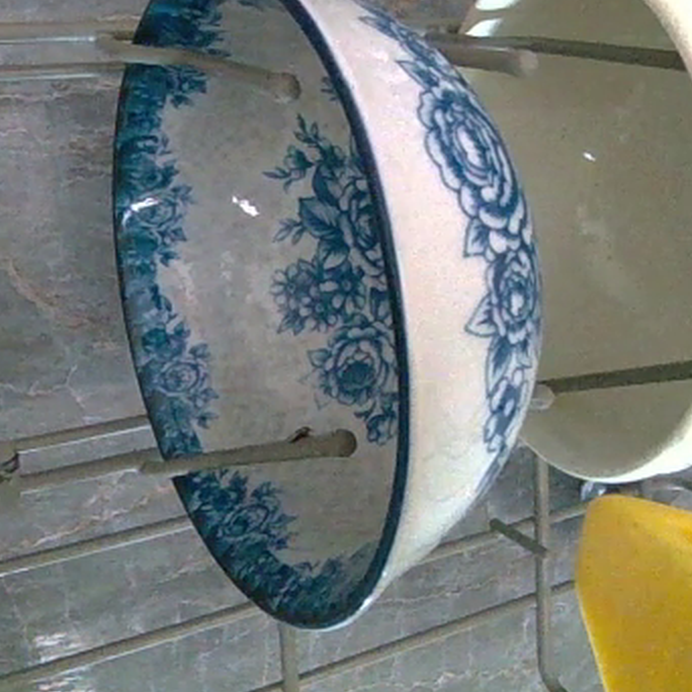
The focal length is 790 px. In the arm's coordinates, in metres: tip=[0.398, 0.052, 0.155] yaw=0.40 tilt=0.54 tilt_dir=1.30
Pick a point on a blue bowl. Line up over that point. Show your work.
Blue bowl: pixel (286, 262)
Going straight down, the gripper lands at: (85, 344)
Offset right in the picture: about 0.040 m
Offset up in the picture: about 0.025 m
Picture right, in the arm's axes = (cos(yaw), sin(yaw)) = (cos(0.40), sin(0.40)) = (0.921, 0.389)
Picture up, in the arm's axes = (-sin(yaw), cos(yaw)) = (-0.389, 0.921)
Move = offset right * picture right + offset up * picture up = 0.040 * (0.921, 0.389) + 0.025 * (-0.389, 0.921) = (0.027, 0.039) m
Target = tip + move = (0.398, 0.052) + (0.027, 0.039) = (0.425, 0.091) m
Length of the move = sqrt(0.027^2 + 0.039^2) = 0.047 m
Lined up before moving (within 0.02 m)? 0.047 >= 0.02, so no
